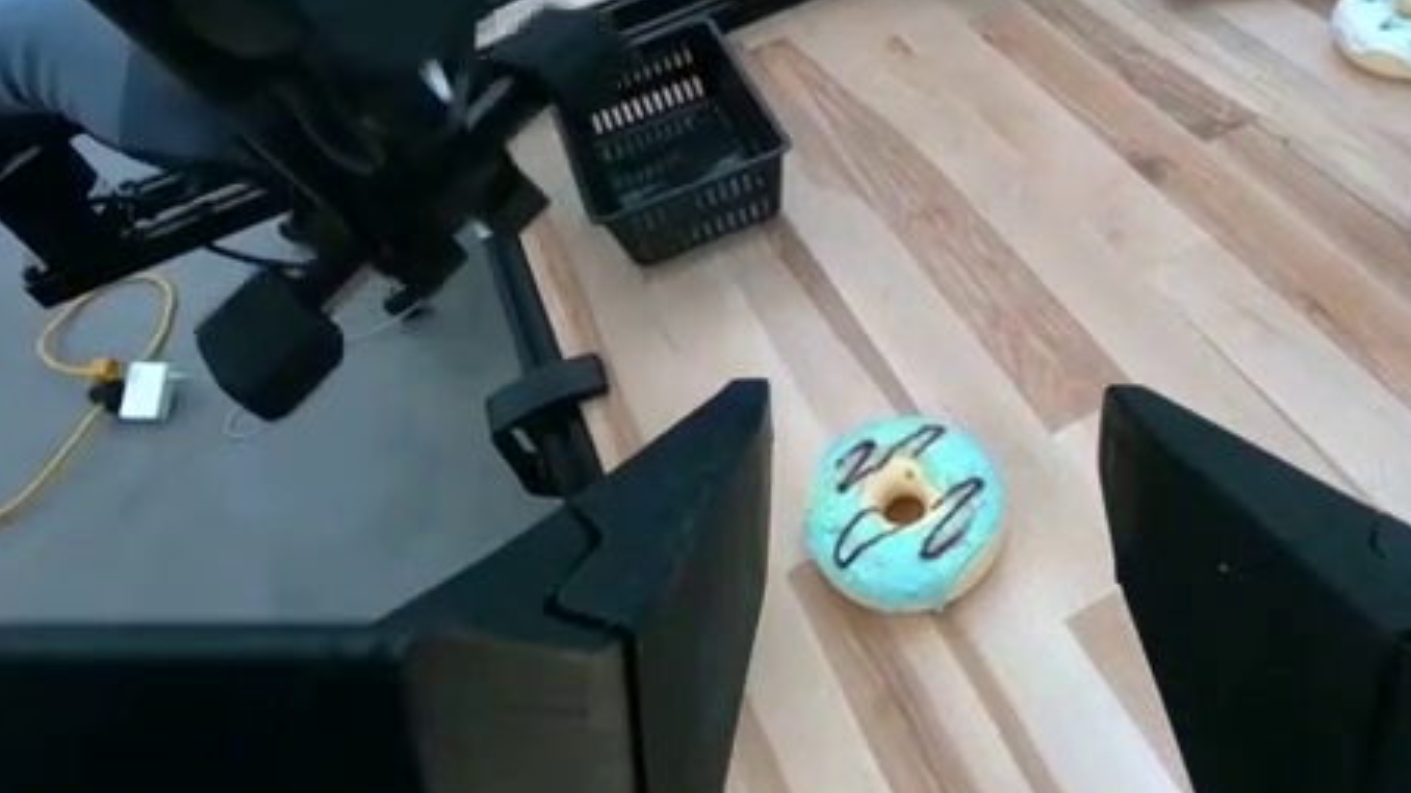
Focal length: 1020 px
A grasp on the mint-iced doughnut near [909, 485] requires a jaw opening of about 8 centimetres.
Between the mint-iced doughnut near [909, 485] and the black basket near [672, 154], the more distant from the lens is the black basket.
